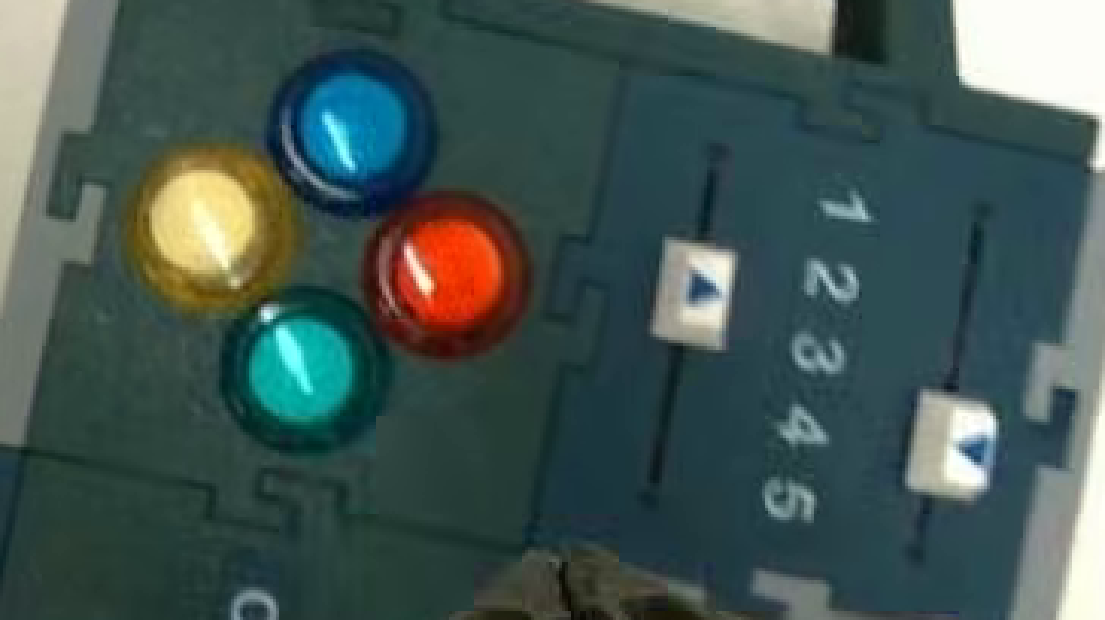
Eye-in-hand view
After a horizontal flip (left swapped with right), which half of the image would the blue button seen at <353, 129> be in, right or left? right
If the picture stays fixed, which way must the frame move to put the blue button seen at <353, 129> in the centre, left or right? left
